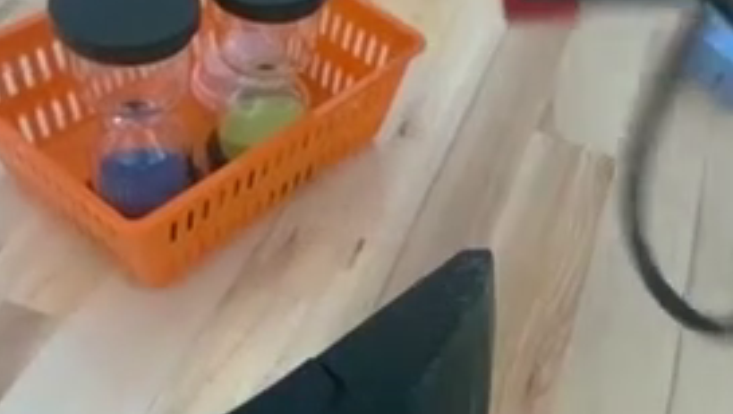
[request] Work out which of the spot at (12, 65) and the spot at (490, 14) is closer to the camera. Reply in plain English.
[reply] the spot at (12, 65)
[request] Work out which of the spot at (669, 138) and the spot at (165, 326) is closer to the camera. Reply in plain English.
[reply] the spot at (165, 326)
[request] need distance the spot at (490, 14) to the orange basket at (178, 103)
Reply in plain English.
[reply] approx 0.222 m
